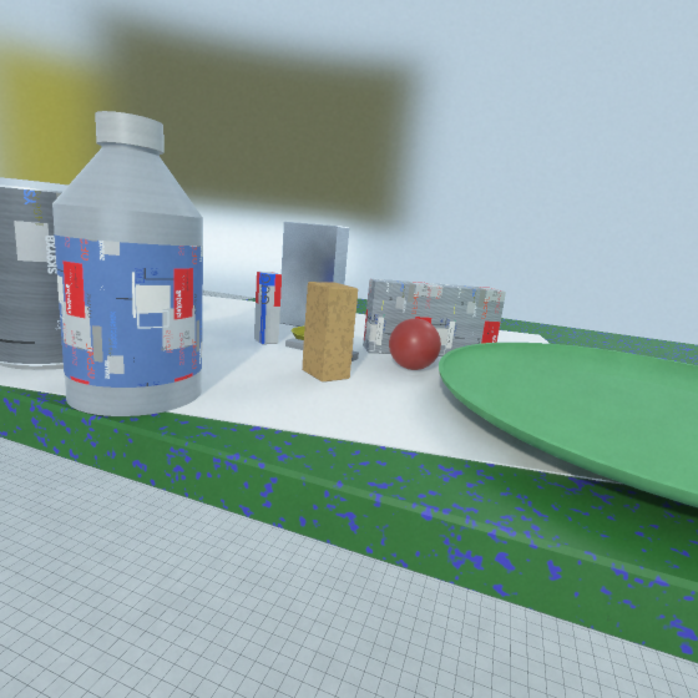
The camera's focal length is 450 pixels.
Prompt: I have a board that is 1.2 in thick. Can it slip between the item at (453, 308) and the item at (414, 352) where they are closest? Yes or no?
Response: No

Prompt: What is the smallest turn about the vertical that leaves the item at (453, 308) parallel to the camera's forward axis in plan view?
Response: 80°

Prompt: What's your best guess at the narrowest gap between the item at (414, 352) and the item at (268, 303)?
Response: 3.9 in

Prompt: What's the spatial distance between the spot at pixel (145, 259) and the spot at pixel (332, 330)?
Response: 4.8 in

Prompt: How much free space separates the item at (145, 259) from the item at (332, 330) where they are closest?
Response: 2.9 in

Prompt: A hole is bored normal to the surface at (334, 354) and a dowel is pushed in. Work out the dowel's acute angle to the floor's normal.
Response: 90°

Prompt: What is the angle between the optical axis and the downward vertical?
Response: 76°

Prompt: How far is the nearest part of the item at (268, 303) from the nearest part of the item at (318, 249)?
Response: 2.6 in

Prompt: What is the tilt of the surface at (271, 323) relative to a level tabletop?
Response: 90°

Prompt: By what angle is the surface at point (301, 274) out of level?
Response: 90°

